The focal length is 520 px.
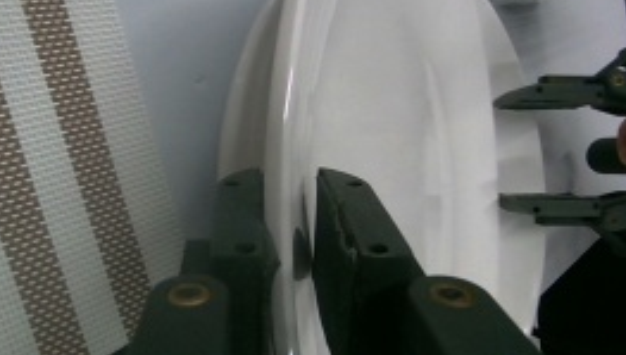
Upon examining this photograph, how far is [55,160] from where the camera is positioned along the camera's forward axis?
128 mm

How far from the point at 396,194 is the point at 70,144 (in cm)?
12.9

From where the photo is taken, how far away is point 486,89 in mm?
267

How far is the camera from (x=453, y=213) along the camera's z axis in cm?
24.2

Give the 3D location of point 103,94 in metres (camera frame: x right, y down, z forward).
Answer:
(-0.059, -0.023, 0.138)

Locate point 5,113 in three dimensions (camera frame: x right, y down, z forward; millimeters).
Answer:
(-77, -16, 119)

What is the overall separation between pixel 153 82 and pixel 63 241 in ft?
0.177

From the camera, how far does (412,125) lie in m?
0.227

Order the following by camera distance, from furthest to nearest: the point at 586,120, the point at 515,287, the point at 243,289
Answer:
1. the point at 586,120
2. the point at 515,287
3. the point at 243,289

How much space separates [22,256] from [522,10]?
1.085ft

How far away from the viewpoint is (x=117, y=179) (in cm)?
14.0

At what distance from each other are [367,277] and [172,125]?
9.8 cm

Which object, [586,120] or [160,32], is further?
[586,120]

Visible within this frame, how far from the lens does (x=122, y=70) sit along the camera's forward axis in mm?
143

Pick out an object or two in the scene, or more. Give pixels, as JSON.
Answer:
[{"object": "top plate", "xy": [398, 75]}]

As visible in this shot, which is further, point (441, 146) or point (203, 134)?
point (441, 146)

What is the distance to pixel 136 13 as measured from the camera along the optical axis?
14.7 centimetres

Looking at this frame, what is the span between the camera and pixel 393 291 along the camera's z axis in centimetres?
7.8
